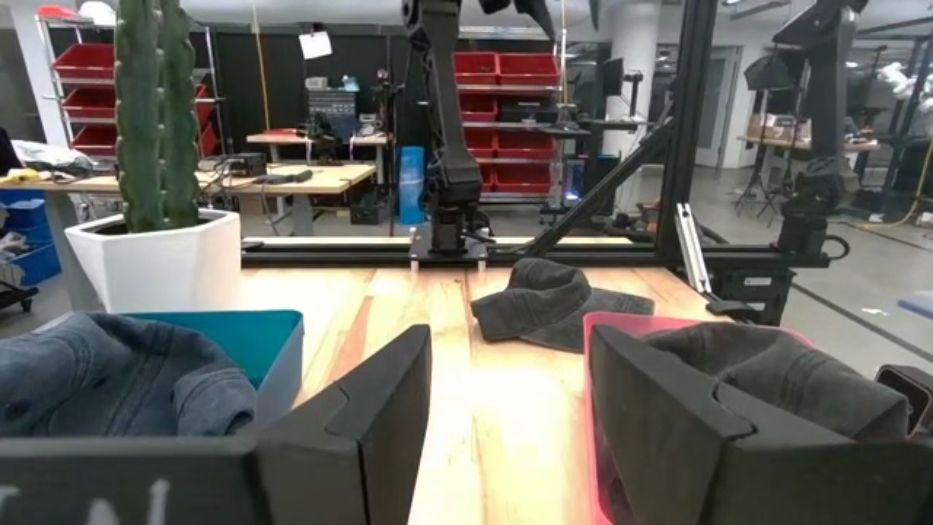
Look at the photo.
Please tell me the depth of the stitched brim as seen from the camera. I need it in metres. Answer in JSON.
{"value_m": 0.540}
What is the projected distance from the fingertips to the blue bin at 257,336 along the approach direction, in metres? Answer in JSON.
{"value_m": 0.298}
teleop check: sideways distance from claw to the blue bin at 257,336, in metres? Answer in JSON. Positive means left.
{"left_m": 0.213}
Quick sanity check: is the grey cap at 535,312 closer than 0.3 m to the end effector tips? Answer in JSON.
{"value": false}
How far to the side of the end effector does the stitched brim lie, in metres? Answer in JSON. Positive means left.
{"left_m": -0.090}
